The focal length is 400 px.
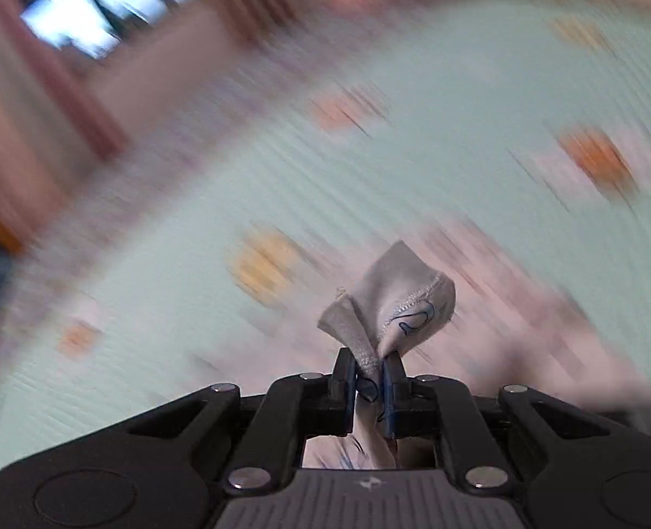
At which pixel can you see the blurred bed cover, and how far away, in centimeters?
(472, 106), 44.7 centimeters

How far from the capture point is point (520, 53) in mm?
483

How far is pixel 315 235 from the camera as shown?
42.5 centimetres

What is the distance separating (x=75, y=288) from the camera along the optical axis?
28.74 inches

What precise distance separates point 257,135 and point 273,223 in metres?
0.303

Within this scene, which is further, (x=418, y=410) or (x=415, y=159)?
(x=415, y=159)

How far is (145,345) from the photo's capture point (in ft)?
1.511

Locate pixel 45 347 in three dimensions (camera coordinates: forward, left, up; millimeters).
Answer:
(646, 560, -160)

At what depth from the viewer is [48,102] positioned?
5.401 ft

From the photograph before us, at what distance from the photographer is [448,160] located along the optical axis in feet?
1.319

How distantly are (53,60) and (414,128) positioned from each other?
2.129 metres

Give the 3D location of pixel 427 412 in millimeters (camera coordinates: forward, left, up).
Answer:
(91, -24, -36)

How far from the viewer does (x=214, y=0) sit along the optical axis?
183.5cm

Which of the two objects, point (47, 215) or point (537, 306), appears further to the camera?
point (47, 215)

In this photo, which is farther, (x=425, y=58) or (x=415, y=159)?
(x=425, y=58)

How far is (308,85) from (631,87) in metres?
0.609

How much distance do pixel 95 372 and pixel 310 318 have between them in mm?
355

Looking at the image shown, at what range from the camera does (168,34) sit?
6.191ft
